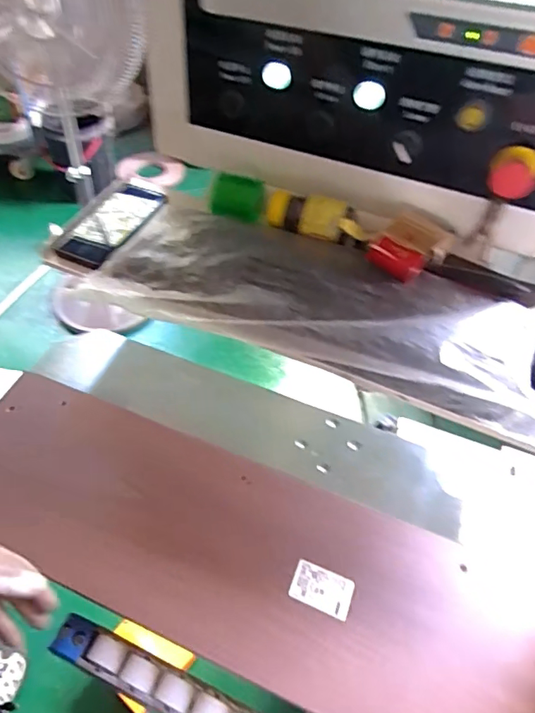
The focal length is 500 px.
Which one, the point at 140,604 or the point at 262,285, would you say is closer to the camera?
the point at 140,604

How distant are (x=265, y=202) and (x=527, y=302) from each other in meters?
0.327

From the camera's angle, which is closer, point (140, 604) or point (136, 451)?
point (140, 604)

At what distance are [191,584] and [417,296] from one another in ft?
1.294

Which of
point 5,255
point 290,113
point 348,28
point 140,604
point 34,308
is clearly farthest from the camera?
point 5,255

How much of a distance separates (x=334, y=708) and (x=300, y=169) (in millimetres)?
607

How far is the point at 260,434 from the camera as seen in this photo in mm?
626

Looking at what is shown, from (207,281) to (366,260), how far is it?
0.640ft

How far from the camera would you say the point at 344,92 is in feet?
1.927

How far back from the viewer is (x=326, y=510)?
574 mm

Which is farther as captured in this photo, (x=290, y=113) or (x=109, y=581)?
(x=290, y=113)

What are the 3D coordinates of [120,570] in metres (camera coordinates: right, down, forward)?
(-0.155, 0.225, 0.503)

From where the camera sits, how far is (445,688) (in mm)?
463

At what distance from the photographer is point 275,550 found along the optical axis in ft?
1.764

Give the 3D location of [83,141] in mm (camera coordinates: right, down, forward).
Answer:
(-783, -901, 2081)

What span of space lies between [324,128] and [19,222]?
2.092m

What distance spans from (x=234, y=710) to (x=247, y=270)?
456 millimetres

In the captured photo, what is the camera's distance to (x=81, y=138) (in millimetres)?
2088

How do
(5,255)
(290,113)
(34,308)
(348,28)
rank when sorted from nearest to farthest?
(348,28) → (290,113) → (34,308) → (5,255)

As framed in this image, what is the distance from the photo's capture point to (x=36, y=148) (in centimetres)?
227.9

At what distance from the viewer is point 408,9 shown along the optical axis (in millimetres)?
509

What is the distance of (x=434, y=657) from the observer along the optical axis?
483 mm

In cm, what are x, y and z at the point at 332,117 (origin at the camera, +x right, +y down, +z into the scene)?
(7.2, -27.8, 60.8)
